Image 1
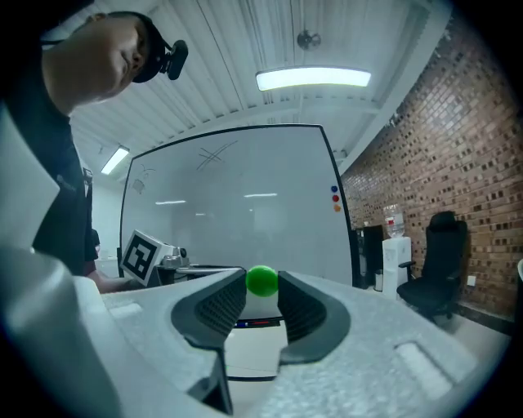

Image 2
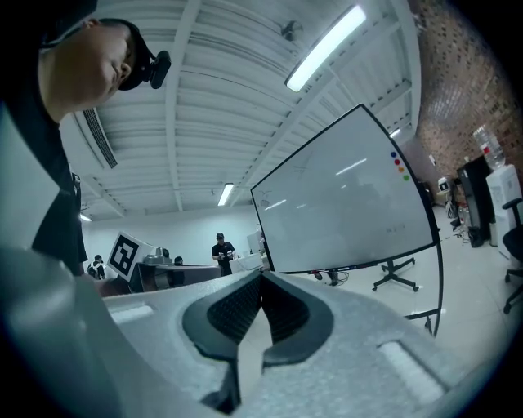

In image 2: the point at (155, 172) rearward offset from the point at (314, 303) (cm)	191.0
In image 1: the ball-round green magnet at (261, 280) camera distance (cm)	9.7
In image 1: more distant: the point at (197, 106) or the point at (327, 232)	point at (197, 106)
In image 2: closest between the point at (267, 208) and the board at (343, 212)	board at (343, 212)
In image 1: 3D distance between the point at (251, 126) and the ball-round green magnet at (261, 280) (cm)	66.3
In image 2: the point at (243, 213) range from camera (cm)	472.2
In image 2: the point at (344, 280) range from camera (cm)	179.4
